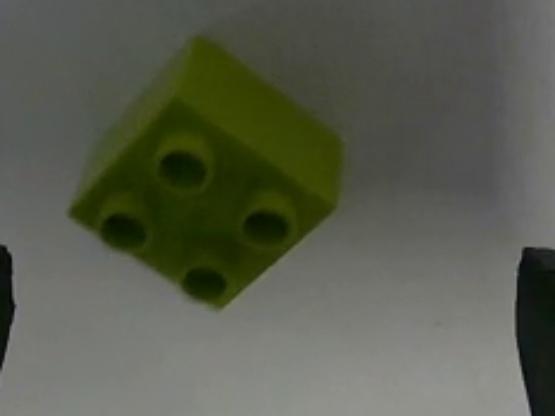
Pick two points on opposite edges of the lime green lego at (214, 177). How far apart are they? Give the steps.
True span ≈ 3.6 cm
Opposite edges: (148, 265), (280, 91)
Apparent span = √((280 - 148)² + (265 - 91)²) = 218 px
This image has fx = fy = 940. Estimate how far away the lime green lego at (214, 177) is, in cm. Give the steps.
Distance from the camera = focal length · true span / apparent span = 940 · 3.6 / 218 = 15.5 cm
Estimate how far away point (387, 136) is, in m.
0.16
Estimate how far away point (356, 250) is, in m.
0.18
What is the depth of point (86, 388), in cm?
20.7
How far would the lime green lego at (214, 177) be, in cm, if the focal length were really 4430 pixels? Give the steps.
Distance from the camera = focal length · true span / apparent span = 4430 · 3.6 / 218 = 73.2 cm
